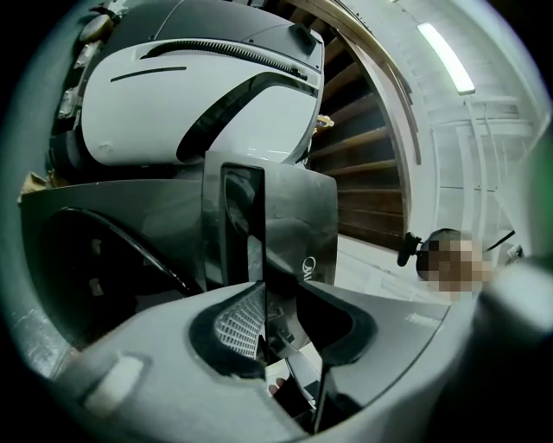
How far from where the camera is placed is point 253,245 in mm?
104

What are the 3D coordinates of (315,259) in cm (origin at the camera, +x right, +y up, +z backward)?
(3.4, -3.7, -11.2)

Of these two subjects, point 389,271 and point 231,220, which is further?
point 389,271

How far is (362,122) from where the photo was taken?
871mm

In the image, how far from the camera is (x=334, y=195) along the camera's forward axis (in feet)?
0.390

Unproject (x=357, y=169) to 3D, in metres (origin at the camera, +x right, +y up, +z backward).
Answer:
(0.832, 0.515, -1.207)

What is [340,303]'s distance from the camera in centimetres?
6.2

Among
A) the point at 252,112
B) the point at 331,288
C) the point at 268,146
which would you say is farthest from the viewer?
the point at 268,146

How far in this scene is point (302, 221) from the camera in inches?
4.30

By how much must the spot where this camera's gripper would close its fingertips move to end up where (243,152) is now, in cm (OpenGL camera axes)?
(-12.7, 27.6, -30.0)

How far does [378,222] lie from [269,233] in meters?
1.728

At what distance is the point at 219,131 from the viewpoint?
321 millimetres

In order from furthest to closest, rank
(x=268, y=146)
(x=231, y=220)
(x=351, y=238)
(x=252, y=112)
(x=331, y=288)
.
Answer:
1. (x=351, y=238)
2. (x=268, y=146)
3. (x=252, y=112)
4. (x=231, y=220)
5. (x=331, y=288)

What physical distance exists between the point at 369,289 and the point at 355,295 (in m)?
1.988

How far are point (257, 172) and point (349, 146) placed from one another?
146.2 cm

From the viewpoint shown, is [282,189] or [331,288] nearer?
[331,288]

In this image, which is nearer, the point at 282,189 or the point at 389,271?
the point at 282,189

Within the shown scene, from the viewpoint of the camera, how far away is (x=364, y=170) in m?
1.174

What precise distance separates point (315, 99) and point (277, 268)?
0.537m

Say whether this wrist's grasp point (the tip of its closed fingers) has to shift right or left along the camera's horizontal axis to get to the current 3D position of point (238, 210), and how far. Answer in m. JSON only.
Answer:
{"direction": "left", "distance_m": 0.040}

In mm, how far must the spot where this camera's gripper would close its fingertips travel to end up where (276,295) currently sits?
18

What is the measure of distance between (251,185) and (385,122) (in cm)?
122.9

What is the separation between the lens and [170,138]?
277mm

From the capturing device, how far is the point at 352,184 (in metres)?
1.363

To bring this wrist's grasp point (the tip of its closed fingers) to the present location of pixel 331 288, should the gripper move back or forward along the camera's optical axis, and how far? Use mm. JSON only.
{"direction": "back", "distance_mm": 28}

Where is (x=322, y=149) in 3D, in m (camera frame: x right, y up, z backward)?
(0.519, 0.802, -1.379)

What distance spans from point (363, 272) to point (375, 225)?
809mm
